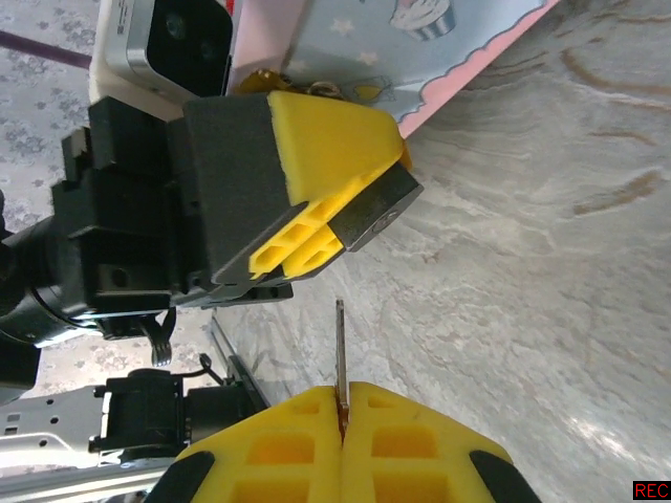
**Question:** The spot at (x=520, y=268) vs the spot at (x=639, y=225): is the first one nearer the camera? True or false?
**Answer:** False.

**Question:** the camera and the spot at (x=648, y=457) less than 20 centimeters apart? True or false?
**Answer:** True.

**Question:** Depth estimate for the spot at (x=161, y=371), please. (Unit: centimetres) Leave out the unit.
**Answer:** 43.4

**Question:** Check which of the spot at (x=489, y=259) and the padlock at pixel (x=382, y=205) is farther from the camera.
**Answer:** spot at (x=489, y=259)

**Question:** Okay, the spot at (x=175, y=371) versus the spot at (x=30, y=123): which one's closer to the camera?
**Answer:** spot at (x=30, y=123)

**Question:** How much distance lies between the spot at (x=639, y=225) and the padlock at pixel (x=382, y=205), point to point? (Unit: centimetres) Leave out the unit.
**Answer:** 6.8

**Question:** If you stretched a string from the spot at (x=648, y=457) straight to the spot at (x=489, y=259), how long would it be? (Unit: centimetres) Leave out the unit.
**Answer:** 7.3

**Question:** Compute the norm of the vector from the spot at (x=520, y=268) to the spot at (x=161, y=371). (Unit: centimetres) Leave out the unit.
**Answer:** 40.5

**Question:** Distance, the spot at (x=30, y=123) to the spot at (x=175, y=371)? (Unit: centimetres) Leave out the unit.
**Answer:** 45.8

